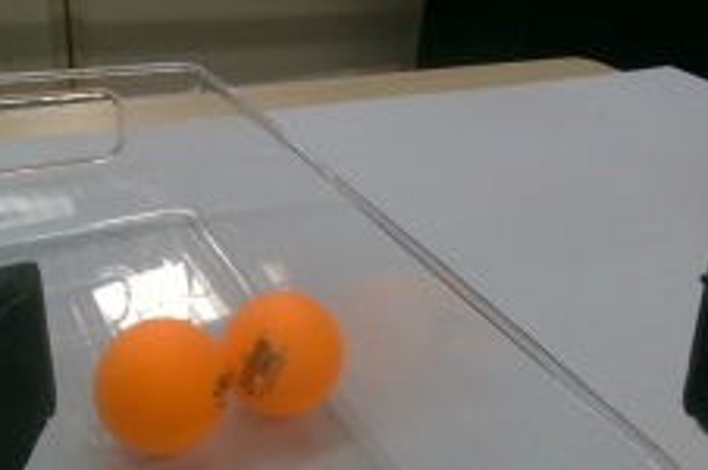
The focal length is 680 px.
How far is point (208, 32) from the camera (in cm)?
160.3
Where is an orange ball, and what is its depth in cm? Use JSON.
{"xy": [161, 377], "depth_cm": 19.4}
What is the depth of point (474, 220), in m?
0.370
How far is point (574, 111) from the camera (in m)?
0.535
